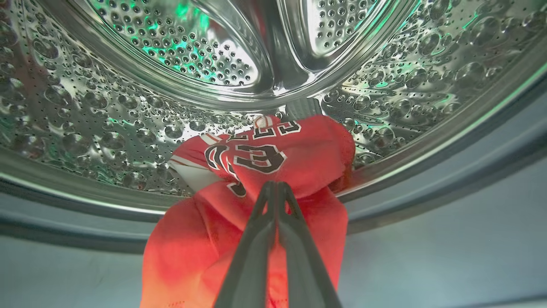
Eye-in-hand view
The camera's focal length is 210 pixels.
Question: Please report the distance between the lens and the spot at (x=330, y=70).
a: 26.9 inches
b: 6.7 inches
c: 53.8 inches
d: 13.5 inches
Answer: d

